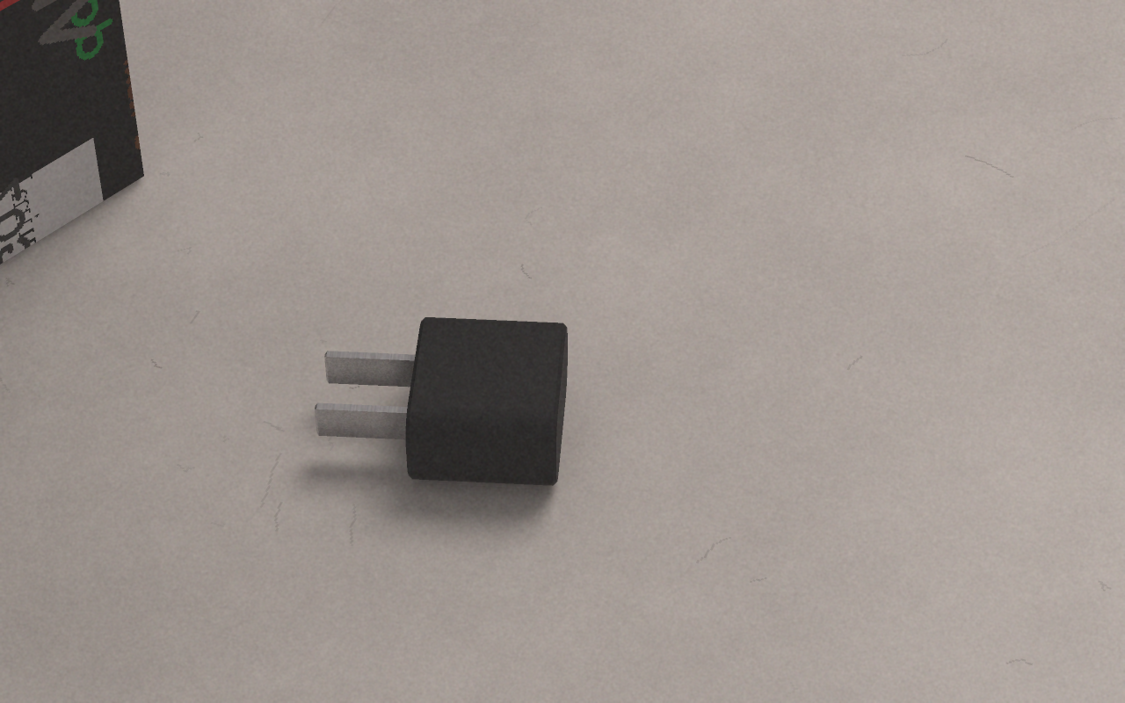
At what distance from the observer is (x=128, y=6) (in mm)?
555

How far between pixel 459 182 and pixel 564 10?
0.190 ft

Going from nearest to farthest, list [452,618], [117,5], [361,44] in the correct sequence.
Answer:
[452,618] → [117,5] → [361,44]

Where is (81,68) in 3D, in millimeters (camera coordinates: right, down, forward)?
(-86, -51, 488)

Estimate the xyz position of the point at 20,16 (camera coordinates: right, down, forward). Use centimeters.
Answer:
(-9.4, -5.8, 47.0)

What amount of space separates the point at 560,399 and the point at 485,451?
1.6 centimetres

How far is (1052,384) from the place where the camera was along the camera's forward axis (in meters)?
0.474

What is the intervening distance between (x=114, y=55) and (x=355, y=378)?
0.078 meters

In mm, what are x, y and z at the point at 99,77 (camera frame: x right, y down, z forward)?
(-84, -50, 493)

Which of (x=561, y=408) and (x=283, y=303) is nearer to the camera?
(x=561, y=408)

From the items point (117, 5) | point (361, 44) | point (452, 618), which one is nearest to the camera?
point (452, 618)

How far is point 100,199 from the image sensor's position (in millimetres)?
509

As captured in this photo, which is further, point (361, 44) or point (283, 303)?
point (361, 44)

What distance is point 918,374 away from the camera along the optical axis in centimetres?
47.6

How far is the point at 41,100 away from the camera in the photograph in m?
0.484

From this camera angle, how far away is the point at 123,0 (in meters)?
0.557

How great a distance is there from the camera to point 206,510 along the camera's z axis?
0.453 meters

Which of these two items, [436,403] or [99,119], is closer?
[436,403]

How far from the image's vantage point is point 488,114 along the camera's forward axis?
1.736ft

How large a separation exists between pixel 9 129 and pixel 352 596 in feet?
0.361

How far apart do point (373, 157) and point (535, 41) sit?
0.048 metres

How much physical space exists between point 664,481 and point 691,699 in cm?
4.7

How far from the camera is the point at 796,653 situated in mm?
430
